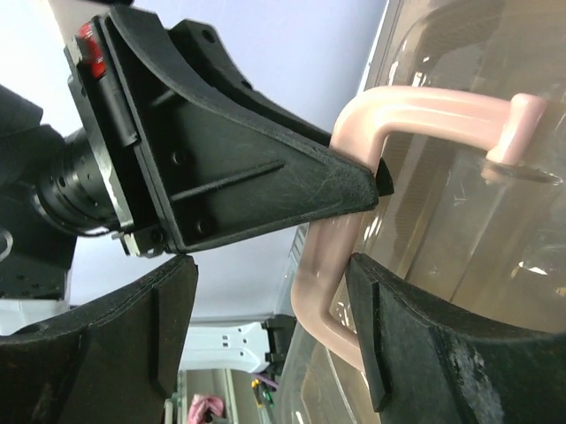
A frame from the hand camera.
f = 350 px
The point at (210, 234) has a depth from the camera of 0.143 meters.
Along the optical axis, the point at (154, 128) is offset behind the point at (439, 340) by 0.075 meters.
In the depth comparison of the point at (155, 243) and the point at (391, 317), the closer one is the point at (391, 317).
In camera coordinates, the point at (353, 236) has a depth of 0.134 meters.
